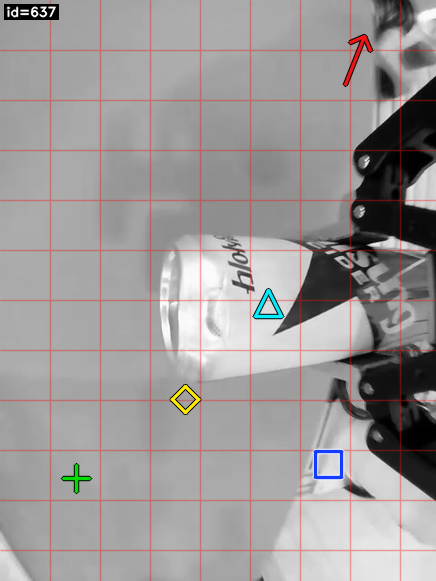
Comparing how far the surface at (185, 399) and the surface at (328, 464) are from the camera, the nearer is the surface at (185, 399).
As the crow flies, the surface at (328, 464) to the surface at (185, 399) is sixteen inches.
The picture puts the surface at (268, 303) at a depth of four inches.
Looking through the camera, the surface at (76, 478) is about nine inches away.
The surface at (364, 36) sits eight inches from the camera.
